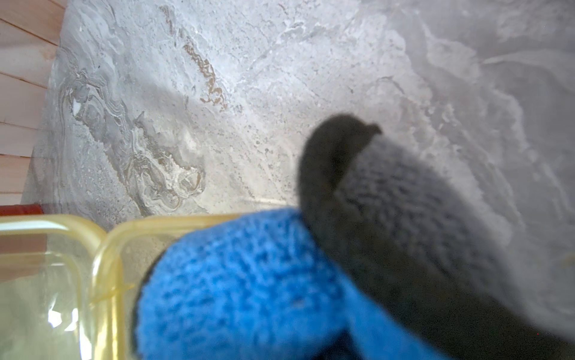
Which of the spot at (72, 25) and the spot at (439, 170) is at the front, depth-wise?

spot at (439, 170)

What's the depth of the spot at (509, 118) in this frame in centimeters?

7.9

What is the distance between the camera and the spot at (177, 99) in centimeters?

16.6

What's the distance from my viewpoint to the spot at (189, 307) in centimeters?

4.8

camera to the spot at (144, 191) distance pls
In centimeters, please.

18.1

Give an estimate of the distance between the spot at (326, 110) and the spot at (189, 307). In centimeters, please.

10.2

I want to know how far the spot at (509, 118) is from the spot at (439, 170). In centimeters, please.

2.9

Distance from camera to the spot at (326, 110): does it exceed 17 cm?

no

